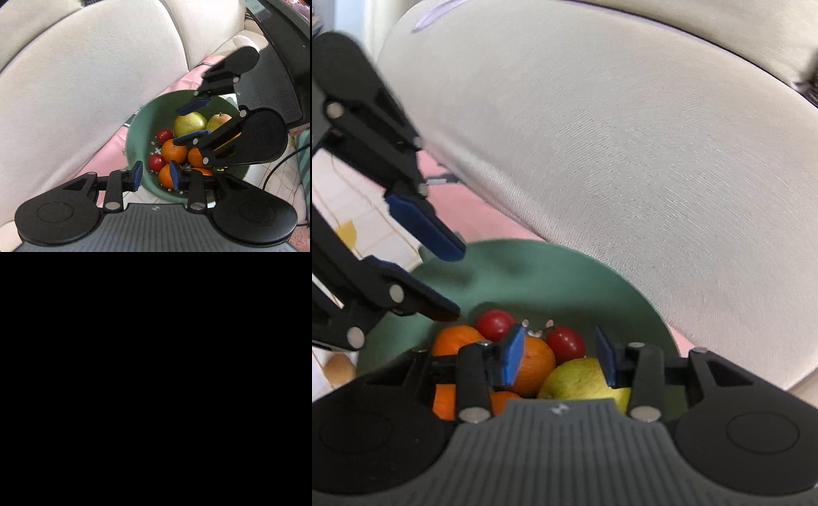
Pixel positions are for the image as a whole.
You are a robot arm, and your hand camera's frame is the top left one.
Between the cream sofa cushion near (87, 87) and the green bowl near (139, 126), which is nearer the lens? The green bowl
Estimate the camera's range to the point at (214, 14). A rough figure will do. About 18 in
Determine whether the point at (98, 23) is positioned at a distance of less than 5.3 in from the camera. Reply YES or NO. NO
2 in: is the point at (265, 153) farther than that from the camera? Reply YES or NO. YES
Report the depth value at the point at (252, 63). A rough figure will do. About 4 in
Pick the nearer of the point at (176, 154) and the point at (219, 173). The point at (219, 173)
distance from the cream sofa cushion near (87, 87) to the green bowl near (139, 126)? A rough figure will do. About 7 in
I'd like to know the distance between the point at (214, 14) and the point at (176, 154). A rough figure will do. About 26 in
